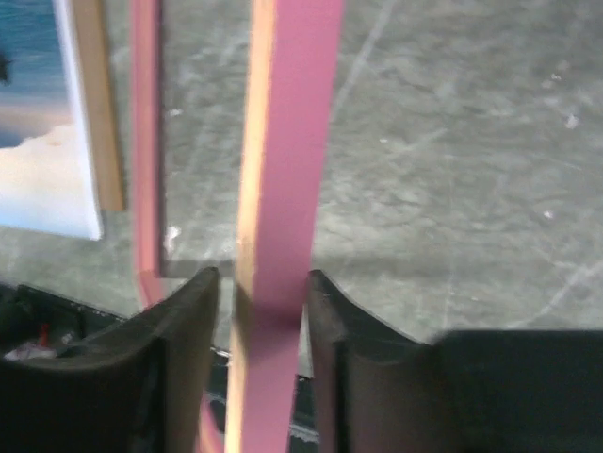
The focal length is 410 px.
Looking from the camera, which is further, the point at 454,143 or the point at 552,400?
the point at 454,143

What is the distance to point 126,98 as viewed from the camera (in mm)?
406

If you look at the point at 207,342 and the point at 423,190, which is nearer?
the point at 207,342

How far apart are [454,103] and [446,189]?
2.60 inches

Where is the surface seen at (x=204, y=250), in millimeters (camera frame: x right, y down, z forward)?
(-103, 25, 428)

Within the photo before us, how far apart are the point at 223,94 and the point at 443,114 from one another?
0.191 meters

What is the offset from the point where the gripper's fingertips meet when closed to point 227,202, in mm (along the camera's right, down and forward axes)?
(-59, -42, 254)

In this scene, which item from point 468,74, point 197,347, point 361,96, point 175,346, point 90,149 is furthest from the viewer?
point 90,149

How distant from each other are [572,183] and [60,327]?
0.593 metres

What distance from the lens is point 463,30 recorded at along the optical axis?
299mm

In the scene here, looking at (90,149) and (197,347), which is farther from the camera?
(90,149)

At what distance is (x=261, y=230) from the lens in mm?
123

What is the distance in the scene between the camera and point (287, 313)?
13.4cm

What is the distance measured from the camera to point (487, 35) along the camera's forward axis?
0.969ft

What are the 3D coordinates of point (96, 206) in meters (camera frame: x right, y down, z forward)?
(-0.238, -0.023, 0.459)

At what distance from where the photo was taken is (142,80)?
0.390 metres

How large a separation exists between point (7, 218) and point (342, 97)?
47.0cm

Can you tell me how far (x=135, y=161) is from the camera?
1.393ft

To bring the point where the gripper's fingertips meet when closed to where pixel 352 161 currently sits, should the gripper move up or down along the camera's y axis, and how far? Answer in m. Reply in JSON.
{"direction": "up", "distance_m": 0.073}

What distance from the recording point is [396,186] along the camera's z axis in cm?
34.6

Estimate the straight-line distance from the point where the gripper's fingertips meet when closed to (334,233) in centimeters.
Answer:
23.2

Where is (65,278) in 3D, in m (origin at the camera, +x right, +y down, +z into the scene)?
(-0.309, 0.068, 0.515)

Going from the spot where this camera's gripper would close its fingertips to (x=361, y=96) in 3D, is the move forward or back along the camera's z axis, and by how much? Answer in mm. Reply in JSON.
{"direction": "forward", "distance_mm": 186}

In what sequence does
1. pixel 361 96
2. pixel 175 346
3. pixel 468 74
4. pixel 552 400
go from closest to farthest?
pixel 552 400 < pixel 175 346 < pixel 468 74 < pixel 361 96

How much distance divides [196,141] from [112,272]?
20.7 cm

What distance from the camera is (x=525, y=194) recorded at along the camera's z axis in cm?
31.8
